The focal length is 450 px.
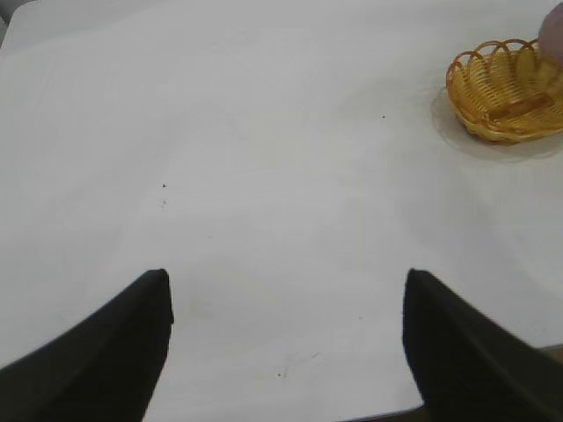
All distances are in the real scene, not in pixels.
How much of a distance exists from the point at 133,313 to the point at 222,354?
0.836 ft

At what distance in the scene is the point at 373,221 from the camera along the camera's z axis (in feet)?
1.305

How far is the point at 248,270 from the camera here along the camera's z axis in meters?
0.372

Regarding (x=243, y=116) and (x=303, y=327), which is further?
(x=243, y=116)

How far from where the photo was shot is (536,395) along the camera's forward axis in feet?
0.223

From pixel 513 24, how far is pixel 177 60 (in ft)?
1.324

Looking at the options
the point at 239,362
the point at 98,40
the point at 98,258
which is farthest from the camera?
the point at 98,40

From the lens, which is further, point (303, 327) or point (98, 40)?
point (98, 40)

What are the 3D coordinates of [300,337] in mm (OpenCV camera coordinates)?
(10, 103, 341)

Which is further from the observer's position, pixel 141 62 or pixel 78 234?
pixel 141 62

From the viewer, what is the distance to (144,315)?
103 mm

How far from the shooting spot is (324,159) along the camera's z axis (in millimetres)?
438

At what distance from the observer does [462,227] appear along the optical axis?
394mm

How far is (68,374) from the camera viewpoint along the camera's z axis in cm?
7.3

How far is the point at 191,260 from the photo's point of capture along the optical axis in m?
0.377

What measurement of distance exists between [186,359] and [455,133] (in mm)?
327

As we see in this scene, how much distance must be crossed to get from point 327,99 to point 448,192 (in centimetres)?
16.0

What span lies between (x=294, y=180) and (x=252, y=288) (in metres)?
0.113

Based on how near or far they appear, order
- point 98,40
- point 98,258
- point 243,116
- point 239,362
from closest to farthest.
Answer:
point 239,362, point 98,258, point 243,116, point 98,40

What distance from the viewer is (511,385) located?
7.1 centimetres

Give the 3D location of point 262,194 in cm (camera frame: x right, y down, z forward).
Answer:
(-2.2, -0.4, 41.5)

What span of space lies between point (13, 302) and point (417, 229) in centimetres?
33.2

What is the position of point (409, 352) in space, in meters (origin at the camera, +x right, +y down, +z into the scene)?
(0.032, 0.040, 0.119)
